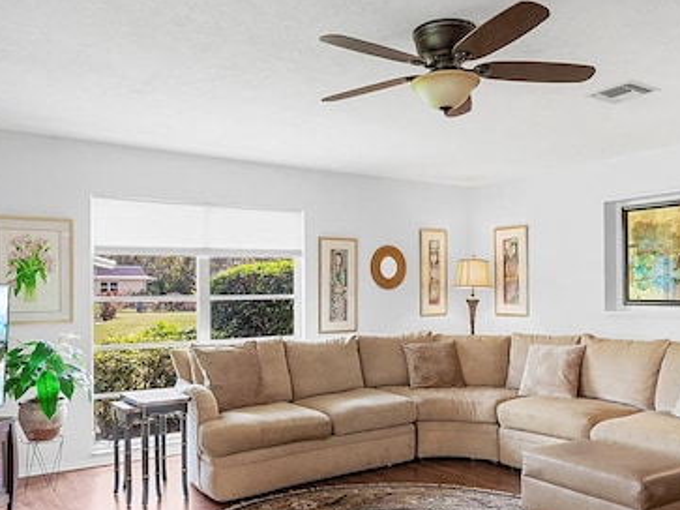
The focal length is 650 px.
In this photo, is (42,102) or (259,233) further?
(259,233)

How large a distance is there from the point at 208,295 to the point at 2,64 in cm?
268

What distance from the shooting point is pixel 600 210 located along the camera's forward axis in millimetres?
5960

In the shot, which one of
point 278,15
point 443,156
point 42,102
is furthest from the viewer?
point 443,156

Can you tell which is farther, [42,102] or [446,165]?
[446,165]

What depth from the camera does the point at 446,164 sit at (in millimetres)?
6060

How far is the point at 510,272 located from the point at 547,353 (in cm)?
174

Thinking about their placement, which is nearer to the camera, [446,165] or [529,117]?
[529,117]

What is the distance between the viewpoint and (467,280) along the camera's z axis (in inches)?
260

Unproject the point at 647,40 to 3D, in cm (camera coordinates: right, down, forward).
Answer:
(147, -101, 316)

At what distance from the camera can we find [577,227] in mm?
6157

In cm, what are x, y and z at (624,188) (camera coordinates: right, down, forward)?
(252, -58, 576)

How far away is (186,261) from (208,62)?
2.54m

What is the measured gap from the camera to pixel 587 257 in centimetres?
603

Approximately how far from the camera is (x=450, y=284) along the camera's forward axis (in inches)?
285

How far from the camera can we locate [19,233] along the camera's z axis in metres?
4.77

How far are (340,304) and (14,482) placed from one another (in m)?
3.31

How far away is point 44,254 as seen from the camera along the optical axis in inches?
191

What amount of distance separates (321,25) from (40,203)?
9.66 ft

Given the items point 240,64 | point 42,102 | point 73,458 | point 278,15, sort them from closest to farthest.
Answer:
point 278,15 < point 240,64 < point 42,102 < point 73,458

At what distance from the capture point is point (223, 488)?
3.98m

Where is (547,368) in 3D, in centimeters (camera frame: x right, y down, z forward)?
(167, 91, 510)

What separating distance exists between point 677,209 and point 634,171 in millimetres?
506
